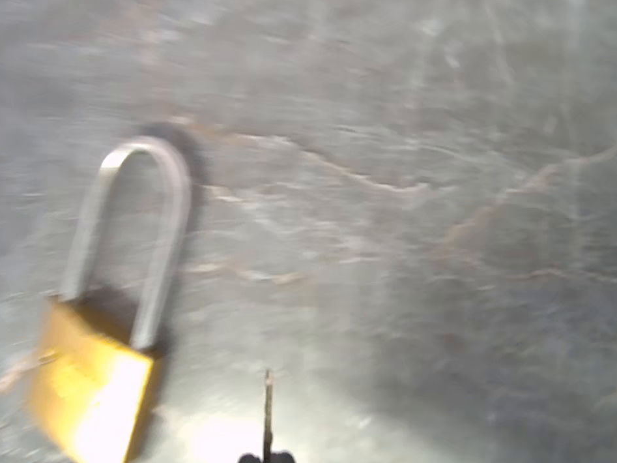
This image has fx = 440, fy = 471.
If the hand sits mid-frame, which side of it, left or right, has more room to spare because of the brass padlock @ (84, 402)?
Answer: right
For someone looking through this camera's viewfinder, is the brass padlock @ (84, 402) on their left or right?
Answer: left
